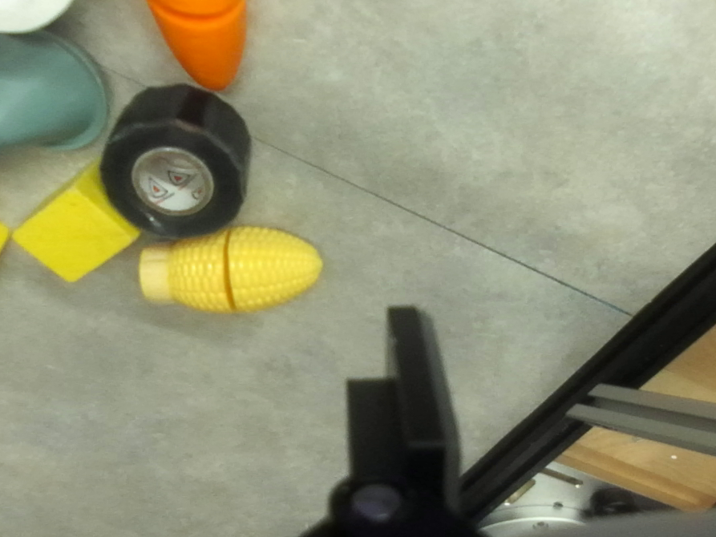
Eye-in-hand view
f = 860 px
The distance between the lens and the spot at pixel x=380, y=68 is 34.2 centimetres.
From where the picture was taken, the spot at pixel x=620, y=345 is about 42.7 centimetres away.
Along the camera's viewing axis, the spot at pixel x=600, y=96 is 34.7 centimetres out.
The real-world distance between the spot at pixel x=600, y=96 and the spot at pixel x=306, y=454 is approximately 26.6 centimetres.
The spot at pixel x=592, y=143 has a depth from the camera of 36.0 centimetres.
